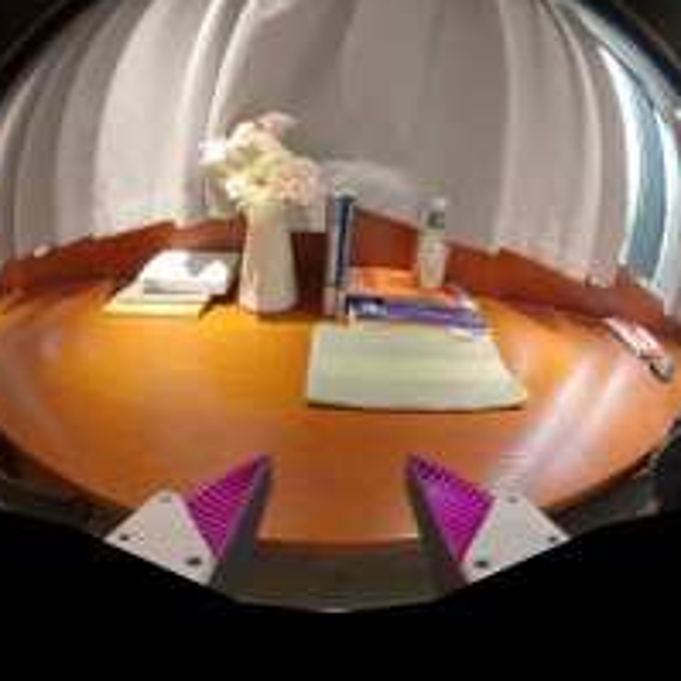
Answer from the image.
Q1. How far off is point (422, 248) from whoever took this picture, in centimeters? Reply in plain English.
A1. It's roughly 57.2 cm from the lens.

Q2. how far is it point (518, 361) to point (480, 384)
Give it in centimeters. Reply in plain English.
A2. Roughly 15.4 cm.

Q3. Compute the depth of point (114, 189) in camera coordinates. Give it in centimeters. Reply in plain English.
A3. 45.9 cm or so.

